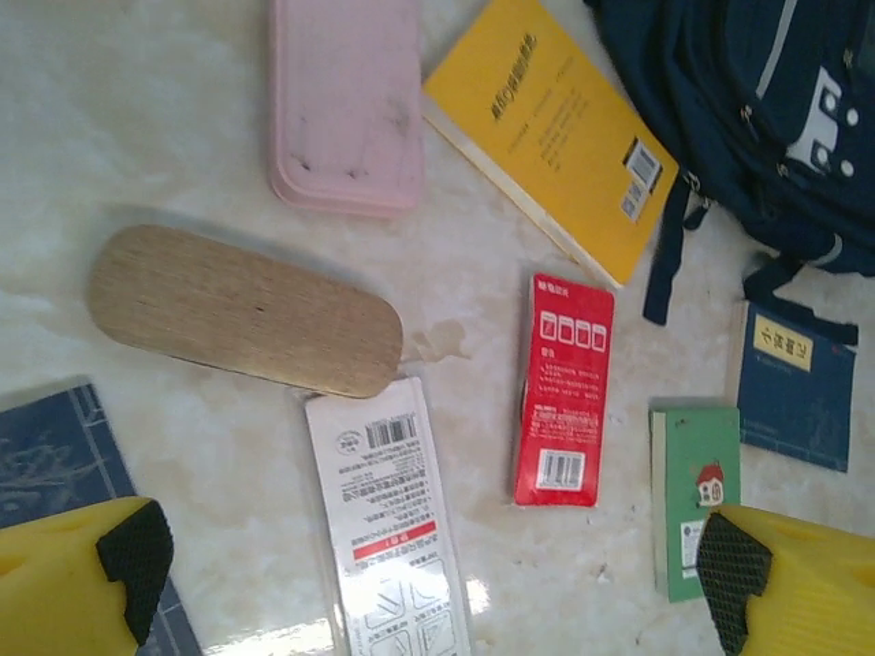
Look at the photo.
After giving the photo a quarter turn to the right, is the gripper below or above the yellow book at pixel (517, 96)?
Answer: Above.
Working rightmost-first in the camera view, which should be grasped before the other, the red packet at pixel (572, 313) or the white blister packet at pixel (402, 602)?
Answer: The red packet.
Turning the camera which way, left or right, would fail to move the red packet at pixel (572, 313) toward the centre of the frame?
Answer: Left.
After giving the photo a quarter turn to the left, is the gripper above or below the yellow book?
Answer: Below.
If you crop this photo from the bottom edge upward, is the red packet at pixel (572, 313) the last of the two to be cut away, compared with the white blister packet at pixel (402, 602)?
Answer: Yes.
